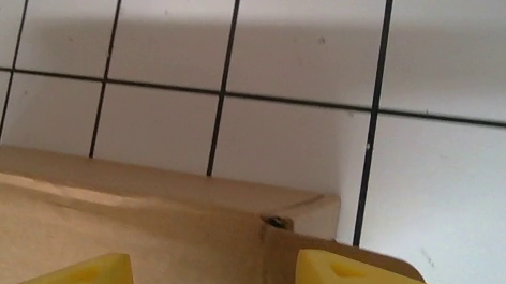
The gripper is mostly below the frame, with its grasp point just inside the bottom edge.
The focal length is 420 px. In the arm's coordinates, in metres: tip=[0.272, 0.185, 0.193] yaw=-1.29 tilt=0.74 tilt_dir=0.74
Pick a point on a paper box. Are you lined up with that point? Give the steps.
Paper box: at (76, 199)
Where the gripper would land, going straight down: (248, 258)
Gap right in the picture ≈ -0.064 m
Gap up in the picture ≈ 0.017 m
Picture right, in the arm's axes = (cos(yaw), sin(yaw)) = (cos(-1.29), sin(-1.29)) = (0.277, -0.961)
Picture up, in the arm's axes = (-sin(yaw), cos(yaw)) = (0.961, 0.277)
Move = gap right × picture right + gap up × picture up = -0.064 × (0.277, -0.961) + 0.017 × (0.961, 0.277) = (-0.001, 0.066) m
New position = tip + move = (0.272, 0.185) + (-0.001, 0.066) = (0.271, 0.251) m
Distance to move = √((-0.001)² + 0.066²) = 0.066 m
Lined up (within 0.02 m)? 0.066 ≥ 0.02, so no
